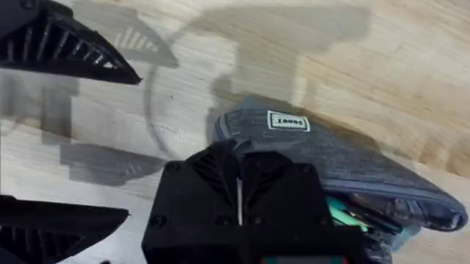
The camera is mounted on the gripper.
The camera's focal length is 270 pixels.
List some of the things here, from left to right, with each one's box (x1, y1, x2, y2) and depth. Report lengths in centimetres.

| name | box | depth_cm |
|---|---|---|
| teal pen | [327, 197, 368, 232] | 26.6 |
| black pen | [341, 199, 403, 234] | 26.6 |

